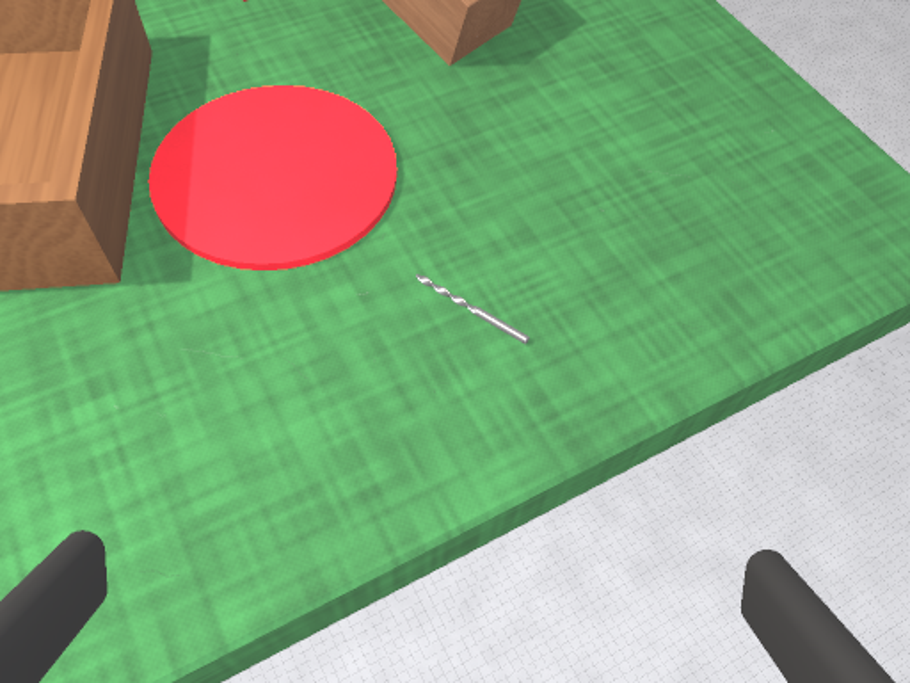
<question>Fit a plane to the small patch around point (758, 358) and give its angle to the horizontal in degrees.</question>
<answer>0 deg.</answer>
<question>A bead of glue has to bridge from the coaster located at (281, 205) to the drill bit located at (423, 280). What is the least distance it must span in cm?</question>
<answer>2.8 centimetres.</answer>
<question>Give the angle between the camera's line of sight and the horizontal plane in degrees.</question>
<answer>58 deg.</answer>
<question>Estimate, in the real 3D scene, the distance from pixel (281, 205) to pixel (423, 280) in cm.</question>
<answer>6.5 centimetres.</answer>
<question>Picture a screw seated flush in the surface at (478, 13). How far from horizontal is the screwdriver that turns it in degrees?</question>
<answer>14 deg.</answer>
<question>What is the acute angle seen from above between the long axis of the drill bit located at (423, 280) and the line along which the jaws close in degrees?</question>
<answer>34 deg.</answer>
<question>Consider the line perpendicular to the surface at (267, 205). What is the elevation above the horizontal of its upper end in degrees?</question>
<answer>90 deg.</answer>
